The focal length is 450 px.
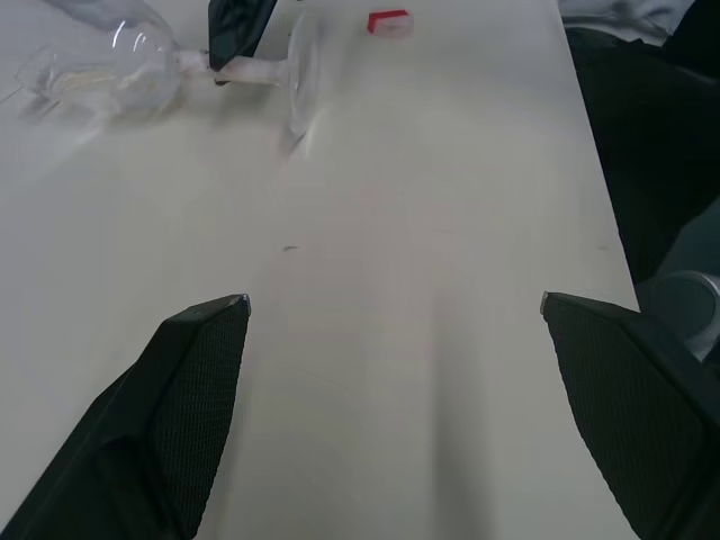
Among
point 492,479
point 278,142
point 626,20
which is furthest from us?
point 626,20

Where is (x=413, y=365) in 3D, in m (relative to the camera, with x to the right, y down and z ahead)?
(0.020, 0.035, 0.170)

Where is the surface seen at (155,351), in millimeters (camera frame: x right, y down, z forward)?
(-32, 12, 69)

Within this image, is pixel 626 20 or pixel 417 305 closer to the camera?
pixel 417 305

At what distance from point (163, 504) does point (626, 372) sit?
7.4 cm

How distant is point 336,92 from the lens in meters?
0.290

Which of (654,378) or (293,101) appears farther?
(293,101)

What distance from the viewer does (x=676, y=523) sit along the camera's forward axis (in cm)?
6.1

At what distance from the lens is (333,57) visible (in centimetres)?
32.0

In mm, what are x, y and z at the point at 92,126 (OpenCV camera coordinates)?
(-160, -88, 259)

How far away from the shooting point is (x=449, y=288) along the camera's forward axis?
0.632ft

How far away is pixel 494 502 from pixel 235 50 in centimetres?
25.2

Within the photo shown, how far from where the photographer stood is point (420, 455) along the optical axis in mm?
148

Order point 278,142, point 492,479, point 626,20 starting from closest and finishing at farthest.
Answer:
point 492,479
point 278,142
point 626,20

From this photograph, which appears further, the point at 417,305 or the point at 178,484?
the point at 417,305

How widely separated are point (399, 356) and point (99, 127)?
225 mm

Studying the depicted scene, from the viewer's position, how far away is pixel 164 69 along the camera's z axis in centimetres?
26.0

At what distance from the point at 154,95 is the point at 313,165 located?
11.3 centimetres

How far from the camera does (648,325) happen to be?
0.240ft

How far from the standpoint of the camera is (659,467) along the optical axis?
6.4 cm

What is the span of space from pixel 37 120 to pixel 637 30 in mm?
1003

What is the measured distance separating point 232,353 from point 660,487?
0.249ft

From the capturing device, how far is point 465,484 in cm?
14.3
